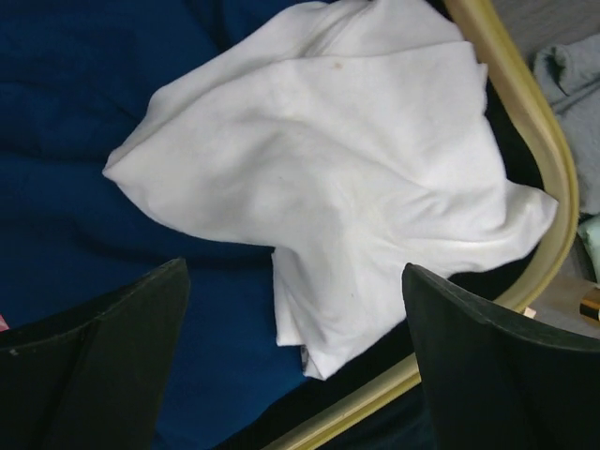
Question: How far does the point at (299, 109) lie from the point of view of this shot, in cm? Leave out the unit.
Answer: 22.2

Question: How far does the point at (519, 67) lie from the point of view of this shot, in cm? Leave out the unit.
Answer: 23.4

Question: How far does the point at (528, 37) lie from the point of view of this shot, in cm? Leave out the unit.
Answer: 35.5

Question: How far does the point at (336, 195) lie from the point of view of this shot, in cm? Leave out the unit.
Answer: 20.4

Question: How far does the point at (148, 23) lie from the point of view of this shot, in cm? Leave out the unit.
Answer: 21.7

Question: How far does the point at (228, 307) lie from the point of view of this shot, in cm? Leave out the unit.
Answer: 22.3

